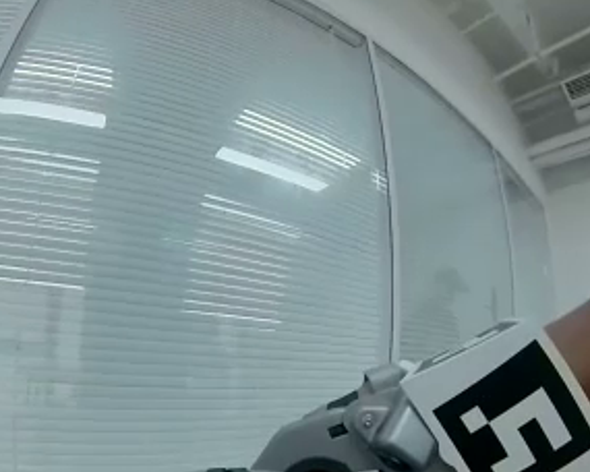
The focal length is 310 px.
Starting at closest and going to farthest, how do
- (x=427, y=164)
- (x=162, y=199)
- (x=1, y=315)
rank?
(x=1, y=315) → (x=162, y=199) → (x=427, y=164)

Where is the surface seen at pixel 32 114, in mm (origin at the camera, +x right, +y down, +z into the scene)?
(-510, -283, 503)

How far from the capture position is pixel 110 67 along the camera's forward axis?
2.089ft

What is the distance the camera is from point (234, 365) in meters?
0.61

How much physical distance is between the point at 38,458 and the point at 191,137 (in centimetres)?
74.6

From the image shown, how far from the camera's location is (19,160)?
0.47 meters

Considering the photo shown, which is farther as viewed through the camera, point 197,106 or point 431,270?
point 431,270

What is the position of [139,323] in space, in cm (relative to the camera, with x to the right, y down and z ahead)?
(-29.1, 15.9, 52.1)

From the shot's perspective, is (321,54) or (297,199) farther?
(321,54)

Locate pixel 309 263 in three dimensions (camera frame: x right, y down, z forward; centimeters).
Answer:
(3.8, 7.0, 80.4)

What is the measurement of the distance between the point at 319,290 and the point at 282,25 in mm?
908

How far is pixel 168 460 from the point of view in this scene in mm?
468

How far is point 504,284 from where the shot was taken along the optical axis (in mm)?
1495

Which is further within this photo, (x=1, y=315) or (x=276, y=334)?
(x=276, y=334)

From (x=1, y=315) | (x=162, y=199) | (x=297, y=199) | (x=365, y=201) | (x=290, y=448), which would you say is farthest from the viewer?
(x=365, y=201)

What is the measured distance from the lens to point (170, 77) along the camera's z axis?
2.373ft

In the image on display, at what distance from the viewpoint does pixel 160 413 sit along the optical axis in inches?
19.31

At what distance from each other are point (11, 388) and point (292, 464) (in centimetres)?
53.2

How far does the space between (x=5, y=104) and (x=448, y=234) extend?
142.8cm

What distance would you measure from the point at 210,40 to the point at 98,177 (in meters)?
0.54

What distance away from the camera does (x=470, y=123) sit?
1.75 metres

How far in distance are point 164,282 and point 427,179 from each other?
1077 millimetres

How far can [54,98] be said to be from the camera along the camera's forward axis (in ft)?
1.77
